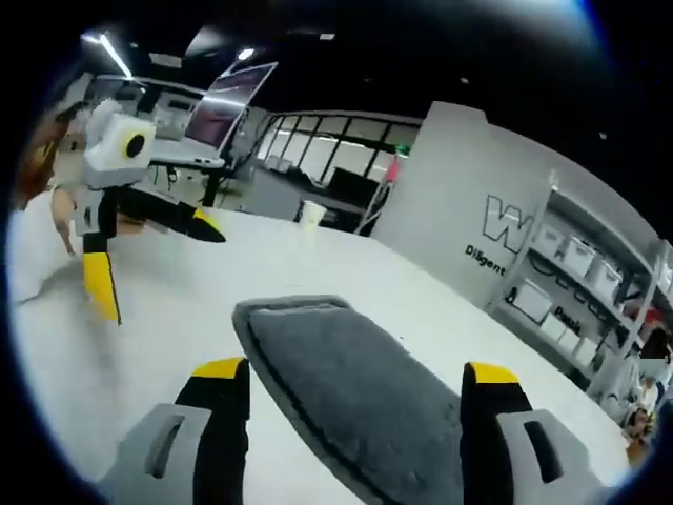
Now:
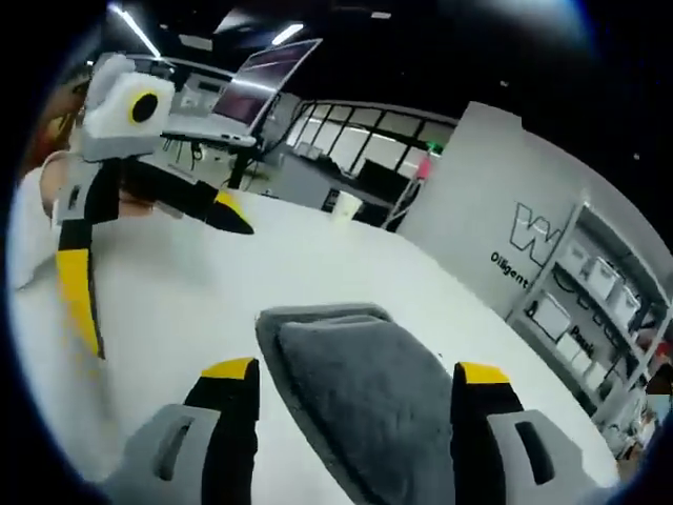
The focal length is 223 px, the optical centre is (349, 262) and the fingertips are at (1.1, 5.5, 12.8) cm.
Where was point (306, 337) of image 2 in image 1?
[273, 321]
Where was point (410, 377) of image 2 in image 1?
[375, 360]
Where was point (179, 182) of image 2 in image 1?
[165, 204]
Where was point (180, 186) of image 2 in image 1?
[166, 207]
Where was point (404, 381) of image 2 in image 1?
[369, 364]
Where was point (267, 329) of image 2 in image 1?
[243, 319]
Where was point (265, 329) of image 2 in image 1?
[241, 319]
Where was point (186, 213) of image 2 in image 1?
[171, 228]
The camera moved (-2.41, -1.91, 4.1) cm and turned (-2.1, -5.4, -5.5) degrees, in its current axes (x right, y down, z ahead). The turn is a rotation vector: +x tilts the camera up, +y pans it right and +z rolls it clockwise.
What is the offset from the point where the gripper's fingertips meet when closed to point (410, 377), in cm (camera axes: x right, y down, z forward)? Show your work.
In image 1: (375, 360)
Lens distortion: too large to triangulate
Estimated depth ~ 18.5 cm
Right of the camera ~ 5.8 cm
Down from the camera ~ 10.8 cm
From the fingertips = (right, down, depth) - fingertips = (5.8, 10.8, 18.5) - (1.1, 5.5, 12.8) = (4.7, 5.3, 5.7) cm
Is that point where the fingertips would close? no
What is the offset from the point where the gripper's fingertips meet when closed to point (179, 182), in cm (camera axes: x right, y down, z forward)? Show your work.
In image 1: (165, 204)
Lens distortion: too large to triangulate
Estimated depth ~ 13.3 cm
Right of the camera ~ -13.8 cm
Down from the camera ~ -6.5 cm
From the fingertips = (right, down, depth) - fingertips = (-13.8, -6.5, 13.3) - (1.1, 5.5, 12.8) = (-14.9, -12.0, 0.5) cm
Is that point where the fingertips would close? no
